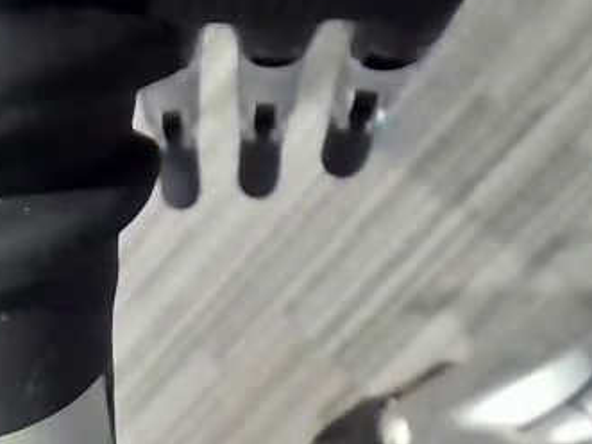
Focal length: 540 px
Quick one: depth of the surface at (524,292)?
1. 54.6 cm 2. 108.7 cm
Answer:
1.
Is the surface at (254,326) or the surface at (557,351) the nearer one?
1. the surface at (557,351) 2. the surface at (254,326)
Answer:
1.
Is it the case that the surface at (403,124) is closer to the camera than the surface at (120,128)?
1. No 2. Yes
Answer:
1.
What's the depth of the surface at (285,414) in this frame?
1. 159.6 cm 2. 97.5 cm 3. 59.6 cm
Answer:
3.
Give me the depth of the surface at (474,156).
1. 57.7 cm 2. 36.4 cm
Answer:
1.
